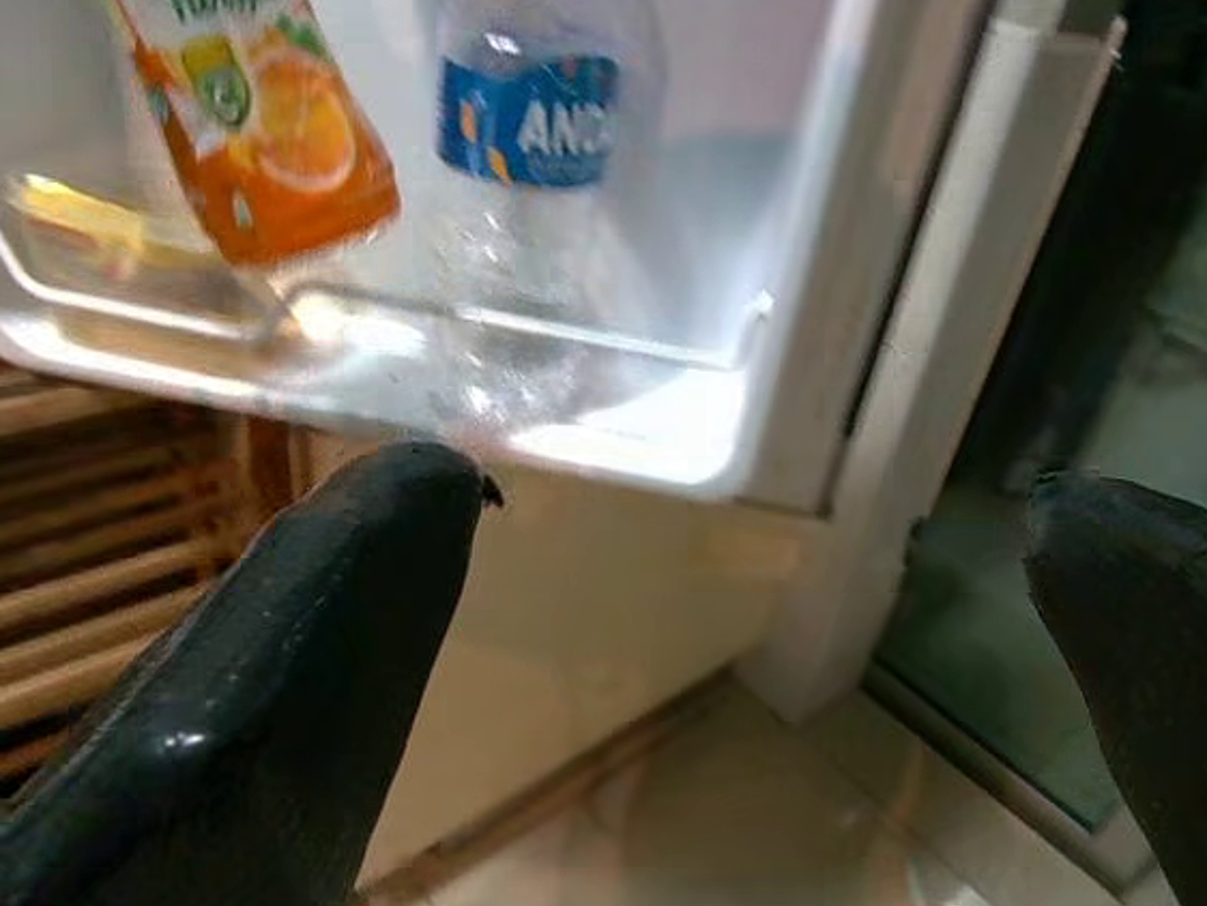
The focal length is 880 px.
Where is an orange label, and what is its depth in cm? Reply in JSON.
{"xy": [256, 95], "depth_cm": 24.4}
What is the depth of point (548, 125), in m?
0.259
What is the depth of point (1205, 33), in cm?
89.4
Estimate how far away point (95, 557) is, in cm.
50.2
